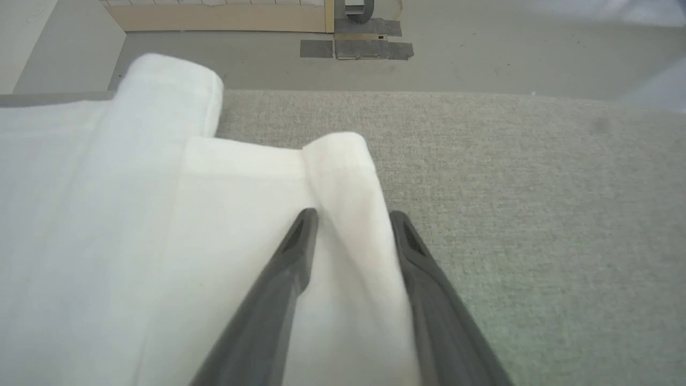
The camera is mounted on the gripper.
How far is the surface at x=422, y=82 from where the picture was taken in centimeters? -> 56.5 centimetres
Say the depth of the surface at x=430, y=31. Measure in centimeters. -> 60.9 centimetres
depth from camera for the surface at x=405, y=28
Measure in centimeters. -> 60.9 centimetres
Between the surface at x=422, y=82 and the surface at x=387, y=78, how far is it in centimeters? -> 7.5 centimetres
